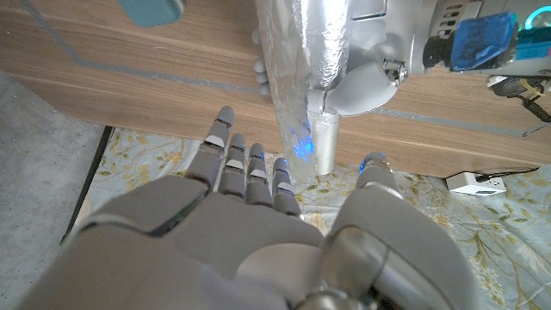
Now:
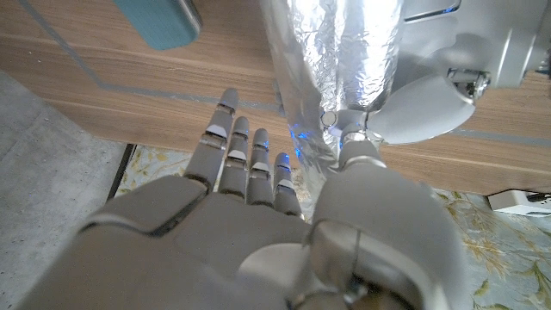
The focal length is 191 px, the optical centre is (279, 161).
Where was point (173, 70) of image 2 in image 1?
[156, 48]
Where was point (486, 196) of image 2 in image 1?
[445, 178]
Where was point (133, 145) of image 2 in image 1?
[112, 128]
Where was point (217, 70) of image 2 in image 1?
[200, 50]
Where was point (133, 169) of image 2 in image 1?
[112, 151]
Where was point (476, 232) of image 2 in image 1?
[433, 209]
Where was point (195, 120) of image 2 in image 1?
[178, 102]
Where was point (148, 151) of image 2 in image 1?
[128, 133]
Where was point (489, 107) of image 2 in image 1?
[440, 95]
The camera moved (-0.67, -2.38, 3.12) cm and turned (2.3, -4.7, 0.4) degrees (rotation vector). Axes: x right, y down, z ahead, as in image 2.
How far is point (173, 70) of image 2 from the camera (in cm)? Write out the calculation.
Match in image 1: (156, 48)
Lens distortion: small, but non-square pixels can throw off triangulation
Depth ≈ 35.6 cm
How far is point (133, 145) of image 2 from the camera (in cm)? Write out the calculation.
Match in image 1: (112, 128)
Lens distortion: small
Corrected for the turn = (112, 128) rotated by (-2.3, 4.7, -0.4) degrees = (139, 139)
Shift in x = 139 - 133 = 6 px, too small to triangulate
Depth ≈ 67.0 cm
